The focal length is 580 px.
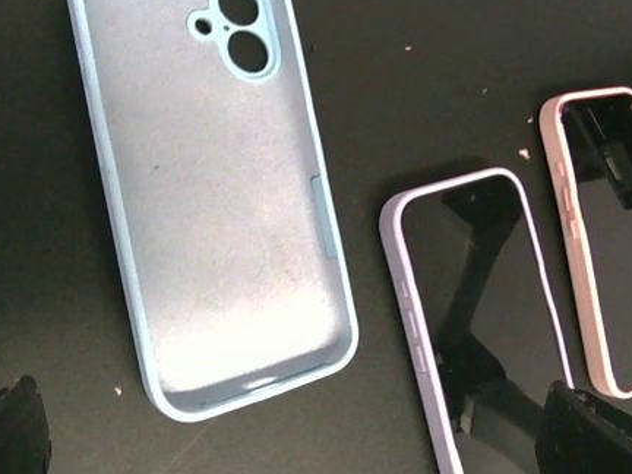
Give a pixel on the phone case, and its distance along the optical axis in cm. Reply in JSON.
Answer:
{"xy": [207, 173], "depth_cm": 19.3}

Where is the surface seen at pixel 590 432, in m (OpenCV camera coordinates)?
(0.038, 0.027, 0.082)

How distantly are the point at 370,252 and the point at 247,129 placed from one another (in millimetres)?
68

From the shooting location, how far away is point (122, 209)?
0.565ft

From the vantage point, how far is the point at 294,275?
205 mm

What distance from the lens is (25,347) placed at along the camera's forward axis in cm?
16.2

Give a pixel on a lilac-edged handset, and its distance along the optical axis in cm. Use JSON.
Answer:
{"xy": [479, 350], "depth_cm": 23.8}

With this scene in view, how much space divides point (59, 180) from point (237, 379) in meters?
0.09

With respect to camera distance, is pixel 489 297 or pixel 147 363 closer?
pixel 147 363

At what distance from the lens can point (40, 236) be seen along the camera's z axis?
16.6cm

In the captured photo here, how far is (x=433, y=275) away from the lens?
229 millimetres

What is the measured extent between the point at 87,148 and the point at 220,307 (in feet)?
0.22

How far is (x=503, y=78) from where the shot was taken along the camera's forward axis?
276 mm

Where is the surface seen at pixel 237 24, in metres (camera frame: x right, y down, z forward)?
(-0.028, -0.077, 0.204)

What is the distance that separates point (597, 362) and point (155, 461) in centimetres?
21.1

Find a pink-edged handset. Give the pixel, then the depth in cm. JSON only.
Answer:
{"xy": [618, 240], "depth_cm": 29.3}

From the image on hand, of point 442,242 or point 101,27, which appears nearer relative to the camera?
point 101,27

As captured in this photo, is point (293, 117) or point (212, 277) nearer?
point (212, 277)

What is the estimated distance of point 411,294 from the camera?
222mm

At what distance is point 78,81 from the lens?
0.17m
